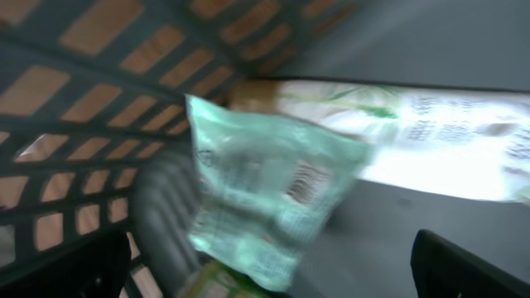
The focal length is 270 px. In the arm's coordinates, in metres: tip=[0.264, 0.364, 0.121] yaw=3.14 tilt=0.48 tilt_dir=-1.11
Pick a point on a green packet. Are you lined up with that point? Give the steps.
Green packet: at (278, 165)
Going straight down, the gripper lands at: (286, 208)
Error right in the picture ≈ -0.003 m
Error up in the picture ≈ 0.024 m
Picture right, in the arm's axes = (cos(yaw), sin(yaw)) = (cos(3.14), sin(3.14)) = (-1.000, 0.002)
Picture up, in the arm's axes = (-sin(yaw), cos(yaw)) = (-0.002, -1.000)
Move = error right · picture right + error up · picture up = -0.003 · (-1.000, 0.002) + 0.024 · (-0.002, -1.000) = (0.003, -0.024) m
Goal = tip + move = (0.264, 0.364) + (0.003, -0.024) = (0.267, 0.340) m
Distance to move = √(0.003² + (-0.024)²) = 0.024 m
Lined up (within 0.02 m)? 0.024 ≥ 0.02, so no
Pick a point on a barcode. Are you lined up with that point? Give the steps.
Barcode: at (311, 176)
Going straight down, the gripper lands at: (286, 208)
Error right in the picture ≈ 0.014 m
Error up in the picture ≈ 0.018 m
Picture right, in the arm's axes = (cos(yaw), sin(yaw)) = (cos(3.14), sin(3.14)) = (-1.000, 0.002)
Picture up, in the arm's axes = (-sin(yaw), cos(yaw)) = (-0.002, -1.000)
Move = error right · picture right + error up · picture up = 0.014 · (-1.000, 0.002) + 0.018 · (-0.002, -1.000) = (-0.014, -0.018) m
Goal = tip + move = (0.264, 0.364) + (-0.014, -0.018) = (0.250, 0.346) m
Distance to move = √((-0.014)² + (-0.018)²) = 0.023 m
Lined up (within 0.02 m)? 0.023 ≥ 0.02, so no
